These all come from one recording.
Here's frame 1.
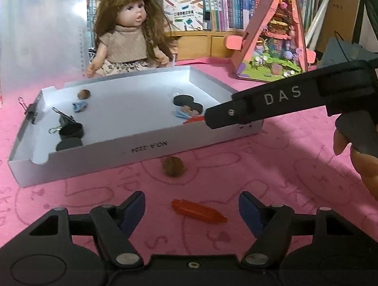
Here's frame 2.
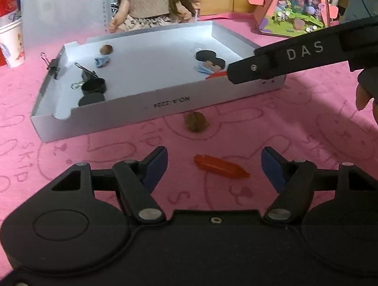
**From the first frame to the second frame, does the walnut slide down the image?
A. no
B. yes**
A

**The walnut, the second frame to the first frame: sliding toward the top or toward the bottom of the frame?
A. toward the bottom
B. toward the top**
A

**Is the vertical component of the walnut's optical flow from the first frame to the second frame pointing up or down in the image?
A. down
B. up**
B

